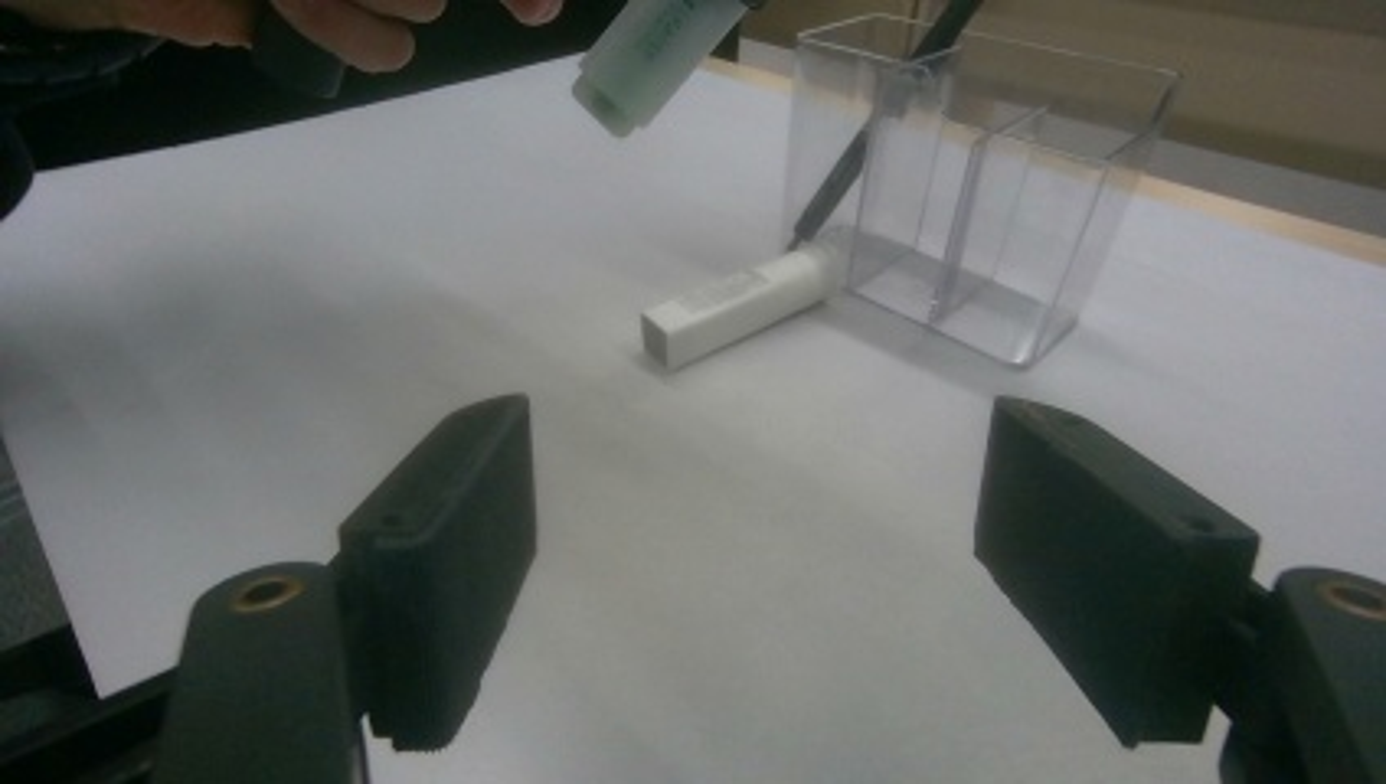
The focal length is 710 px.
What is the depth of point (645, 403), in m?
0.261
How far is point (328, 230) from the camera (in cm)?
36.1
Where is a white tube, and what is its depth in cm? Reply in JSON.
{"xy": [701, 321], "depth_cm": 27.0}
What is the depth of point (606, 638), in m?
0.187
